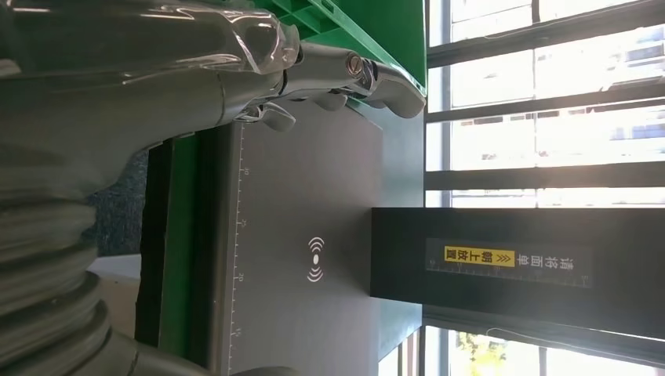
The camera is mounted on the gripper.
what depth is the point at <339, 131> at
approx. 430mm
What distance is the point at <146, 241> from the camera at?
approx. 261mm
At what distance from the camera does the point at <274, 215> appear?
approx. 315mm
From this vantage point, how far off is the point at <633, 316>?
approx. 328mm
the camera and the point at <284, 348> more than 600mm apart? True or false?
false
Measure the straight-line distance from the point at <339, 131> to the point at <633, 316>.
approx. 364mm
